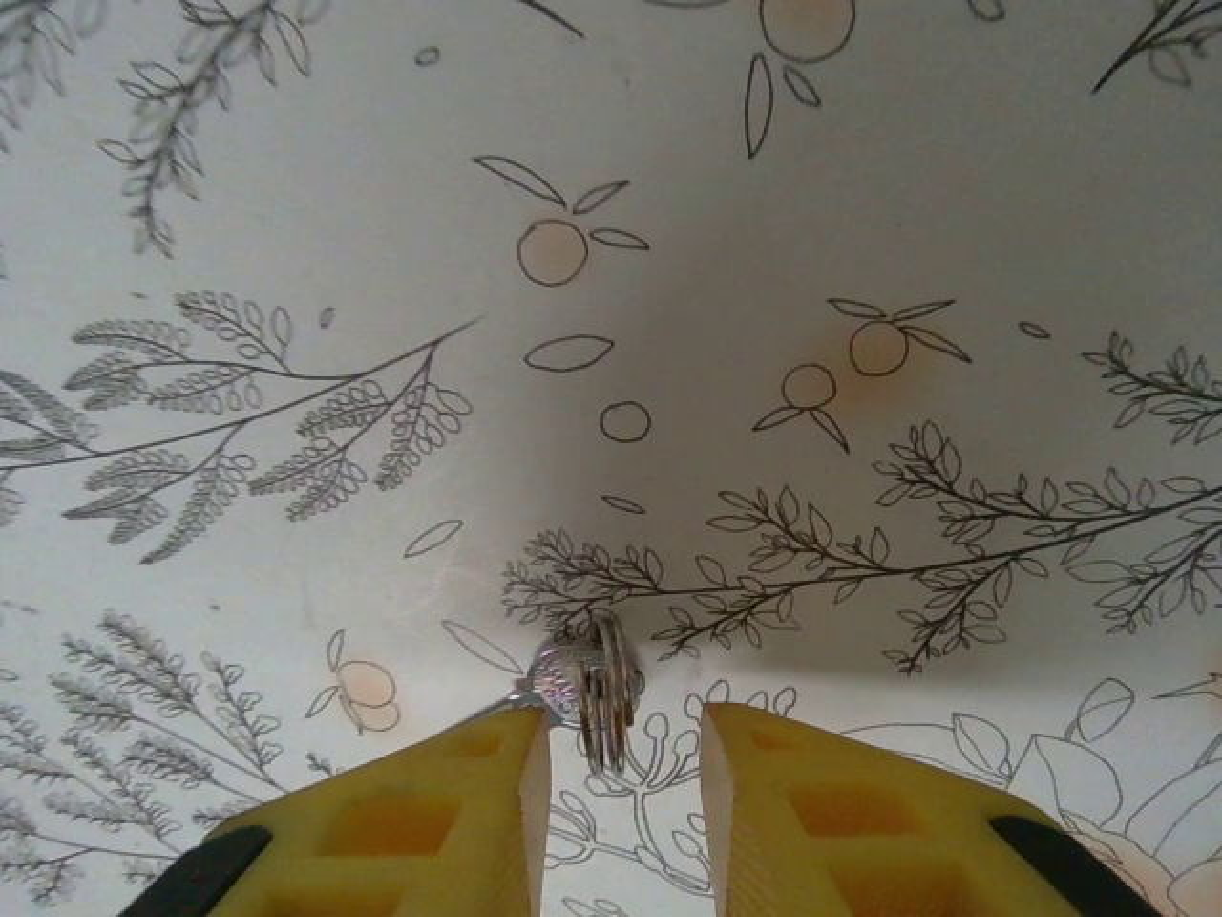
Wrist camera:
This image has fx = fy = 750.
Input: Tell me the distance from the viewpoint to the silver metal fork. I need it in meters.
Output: 0.108
